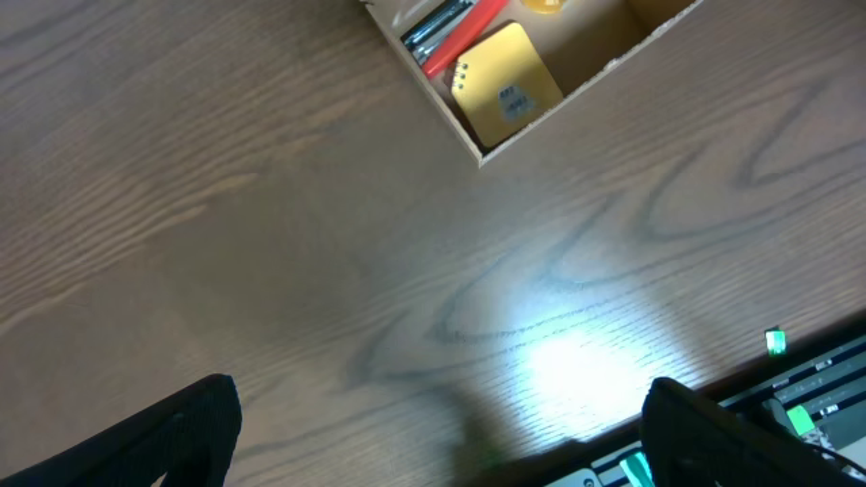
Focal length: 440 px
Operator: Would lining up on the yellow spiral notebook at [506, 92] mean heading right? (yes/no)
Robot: Yes.
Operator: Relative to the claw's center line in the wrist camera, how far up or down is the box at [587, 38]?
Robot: Up: 6.6 cm.
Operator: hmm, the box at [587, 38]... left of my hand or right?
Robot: Right.
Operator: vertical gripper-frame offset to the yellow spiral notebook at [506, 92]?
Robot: Up: 2.3 cm.
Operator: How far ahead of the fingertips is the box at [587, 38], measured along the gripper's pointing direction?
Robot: Approx. 34.9 cm.
